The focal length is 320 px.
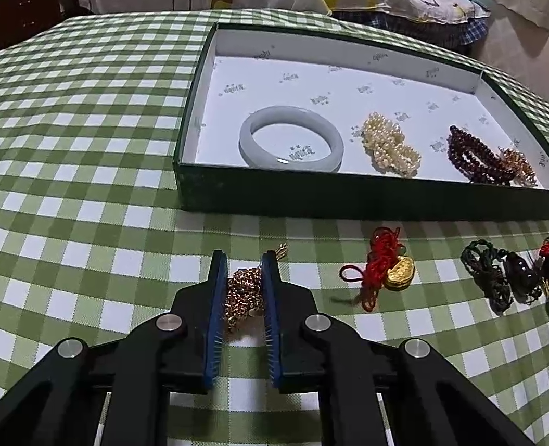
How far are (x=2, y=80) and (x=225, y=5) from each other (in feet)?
1.721

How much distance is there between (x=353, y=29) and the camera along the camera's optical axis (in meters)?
0.459

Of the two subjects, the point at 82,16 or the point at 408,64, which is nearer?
the point at 408,64

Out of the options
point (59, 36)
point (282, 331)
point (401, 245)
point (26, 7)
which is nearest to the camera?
point (282, 331)

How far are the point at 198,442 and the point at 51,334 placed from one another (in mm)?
80

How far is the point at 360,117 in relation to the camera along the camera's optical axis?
250mm

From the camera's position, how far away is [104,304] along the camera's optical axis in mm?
130

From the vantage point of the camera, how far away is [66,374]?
0.053 meters

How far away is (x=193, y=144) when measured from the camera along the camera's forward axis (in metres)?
0.185

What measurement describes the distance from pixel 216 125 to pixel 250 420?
0.606 ft

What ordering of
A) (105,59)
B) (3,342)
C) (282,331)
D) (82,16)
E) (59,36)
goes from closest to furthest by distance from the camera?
1. (282,331)
2. (3,342)
3. (105,59)
4. (59,36)
5. (82,16)

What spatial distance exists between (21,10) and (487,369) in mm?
2268

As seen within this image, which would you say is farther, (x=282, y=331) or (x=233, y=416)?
(x=233, y=416)

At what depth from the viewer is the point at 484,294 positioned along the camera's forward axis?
0.527 feet

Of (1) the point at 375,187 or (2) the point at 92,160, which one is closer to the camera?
(1) the point at 375,187

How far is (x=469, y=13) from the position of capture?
1.046m

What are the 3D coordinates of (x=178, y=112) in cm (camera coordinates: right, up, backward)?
(-7.2, 8.2, -22.4)

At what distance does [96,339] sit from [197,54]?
28.4 cm

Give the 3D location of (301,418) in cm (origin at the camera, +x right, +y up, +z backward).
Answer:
(1.3, -8.1, -11.5)

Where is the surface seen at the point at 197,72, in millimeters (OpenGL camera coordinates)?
(-53, 104, -202)

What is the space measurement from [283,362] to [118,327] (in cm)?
9.2

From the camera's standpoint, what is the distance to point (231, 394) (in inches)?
4.63

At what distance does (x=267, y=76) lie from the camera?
0.890 feet
